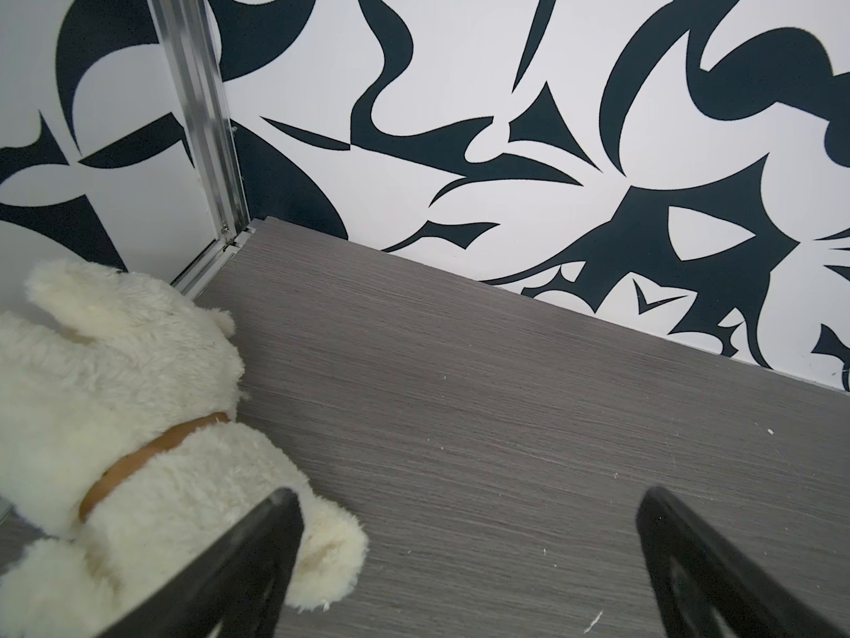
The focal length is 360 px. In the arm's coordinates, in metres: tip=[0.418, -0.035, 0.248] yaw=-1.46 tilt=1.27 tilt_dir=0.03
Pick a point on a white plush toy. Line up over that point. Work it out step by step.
White plush toy: pixel (73, 397)
Spot straight below the gripper: (377, 626)
Error right in the picture ≈ -0.188 m
Error up in the picture ≈ 0.075 m
Picture right, in the arm's axes = (cos(yaw), sin(yaw)) = (cos(-1.46), sin(-1.46)) = (0.111, -0.994)
Picture up, in the arm's axes = (-sin(yaw), cos(yaw)) = (0.994, 0.111)
Move = error right · picture right + error up · picture up = -0.188 · (0.111, -0.994) + 0.075 · (0.994, 0.111) = (0.054, 0.195) m
New position = tip + move = (0.418, -0.035) + (0.054, 0.195) = (0.472, 0.160) m
Distance to move = √(0.054² + 0.195²) = 0.202 m
Lined up already (within 0.02 m)? 0.202 ≥ 0.02, so no
